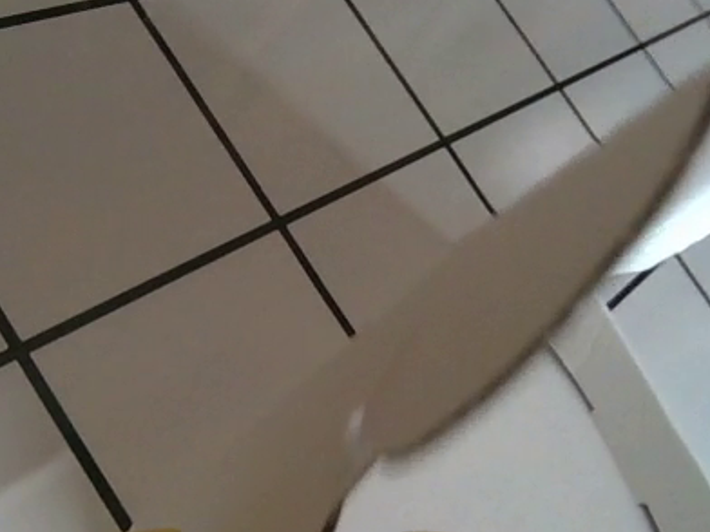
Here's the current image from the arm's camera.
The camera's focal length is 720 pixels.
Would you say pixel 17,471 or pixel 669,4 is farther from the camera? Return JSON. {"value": "pixel 669,4"}
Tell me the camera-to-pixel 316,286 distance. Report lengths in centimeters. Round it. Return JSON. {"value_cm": 25}
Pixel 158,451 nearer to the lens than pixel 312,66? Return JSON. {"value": true}
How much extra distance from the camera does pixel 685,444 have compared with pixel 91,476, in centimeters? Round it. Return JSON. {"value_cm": 9}
